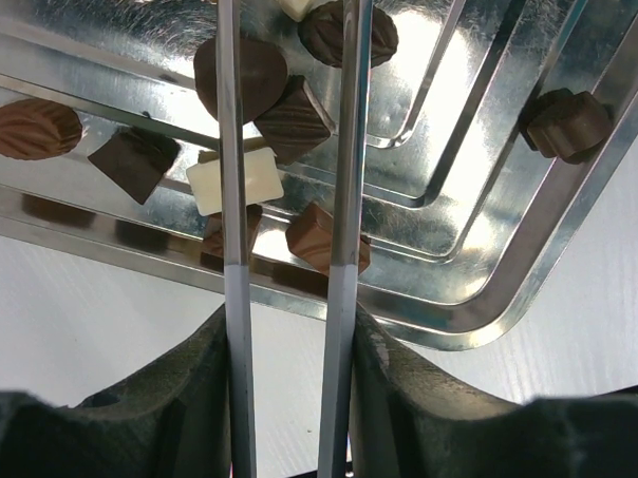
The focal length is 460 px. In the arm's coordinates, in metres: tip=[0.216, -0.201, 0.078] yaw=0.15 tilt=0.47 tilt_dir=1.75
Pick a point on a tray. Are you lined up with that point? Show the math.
Tray: pixel (475, 207)
Going straight down, the gripper lands at: (294, 245)
Gap right in the picture ≈ 0.082 m
Gap up in the picture ≈ 0.012 m
Picture right, in the arm's axes = (cos(yaw), sin(yaw)) = (cos(0.15), sin(0.15)) = (0.989, 0.149)
Picture up, in the arm's axes = (-sin(yaw), cos(yaw)) = (-0.149, 0.989)
Move = gap right × picture right + gap up × picture up = 0.082 × (0.989, 0.149) + 0.012 × (-0.149, 0.989) = (0.079, 0.024) m
Target = tip + move = (0.216, -0.201) + (0.079, 0.024) = (0.295, -0.177) m
Distance to move = √(0.079² + 0.024²) = 0.083 m
Lined up (within 0.02 m)? 0.083 ≥ 0.02, so no
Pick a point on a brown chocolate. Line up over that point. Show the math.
Brown chocolate: pixel (136, 156)
Going straight down, the gripper lands at: (294, 245)
Gap right in the picture ≈ -0.059 m
Gap up in the picture ≈ 0.041 m
Picture right, in the arm's axes = (cos(yaw), sin(yaw)) = (cos(0.15), sin(0.15)) = (0.989, 0.149)
Picture up, in the arm's axes = (-sin(yaw), cos(yaw)) = (-0.149, 0.989)
Move = gap right × picture right + gap up × picture up = -0.059 × (0.989, 0.149) + 0.041 × (-0.149, 0.989) = (-0.064, 0.032) m
Target = tip + move = (0.216, -0.201) + (-0.064, 0.032) = (0.152, -0.169) m
Distance to move = √((-0.064)² + 0.032²) = 0.072 m
Lined up before moving (within 0.02 m)? 0.072 ≥ 0.02, so no
